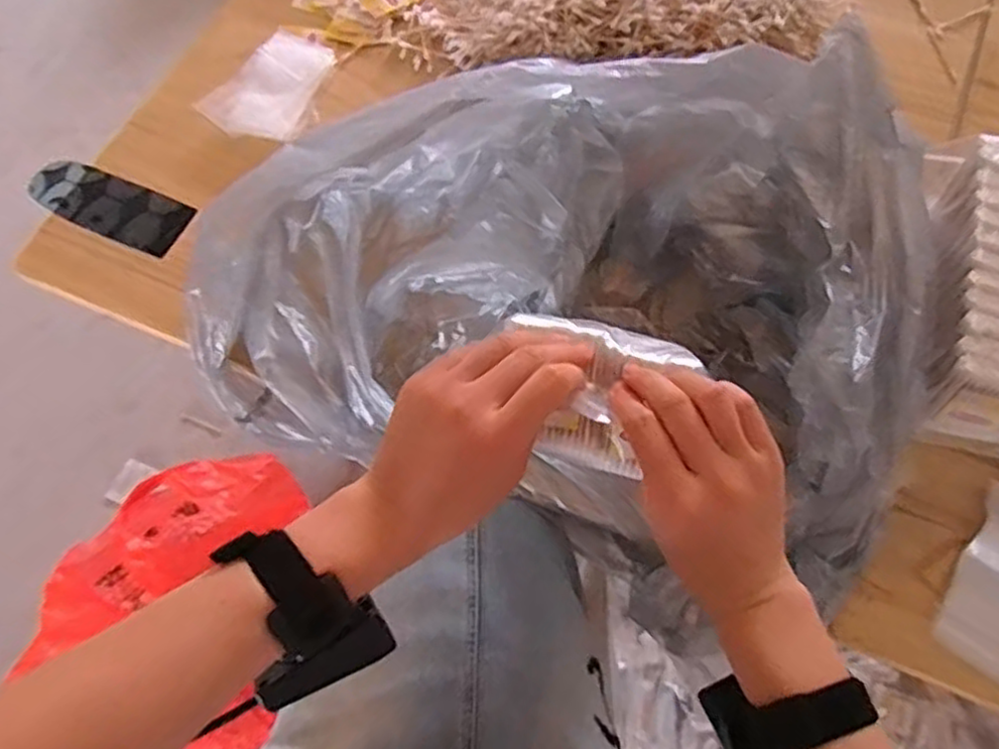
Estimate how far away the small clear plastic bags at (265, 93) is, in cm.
70.7
